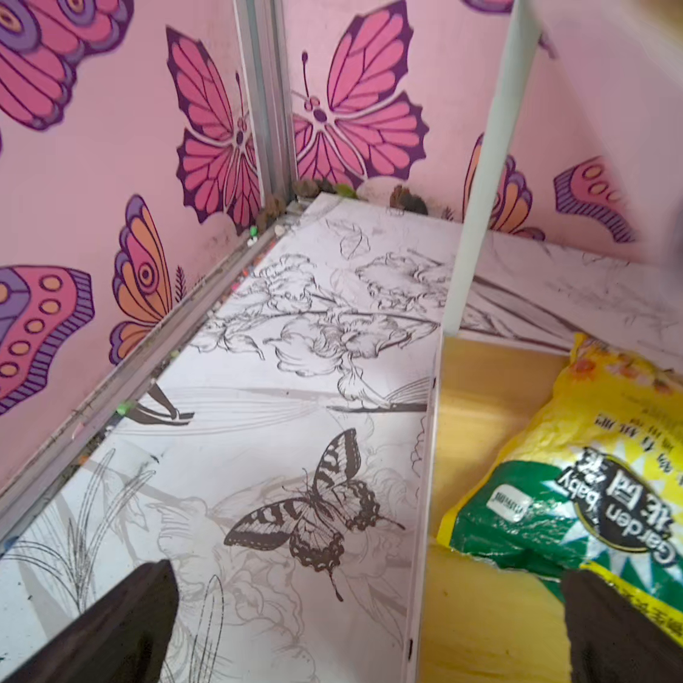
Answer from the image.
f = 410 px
The overhanging fertilizer bag at x=620, y=492 lies roughly 120 mm from the fingertips.
